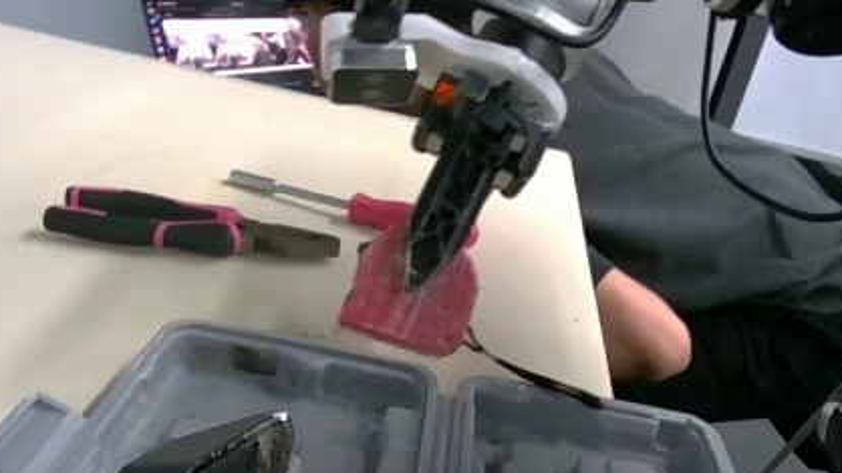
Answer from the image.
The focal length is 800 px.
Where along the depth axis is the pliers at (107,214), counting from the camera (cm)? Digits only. 42.6
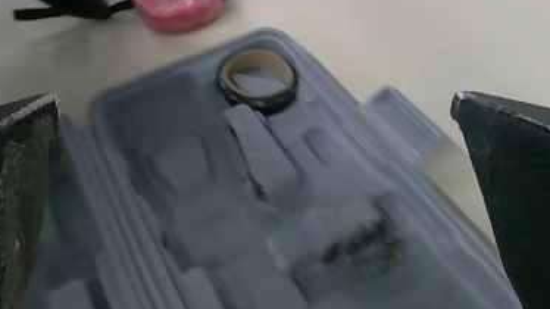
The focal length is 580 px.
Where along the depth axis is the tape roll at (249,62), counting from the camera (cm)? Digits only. 32.4
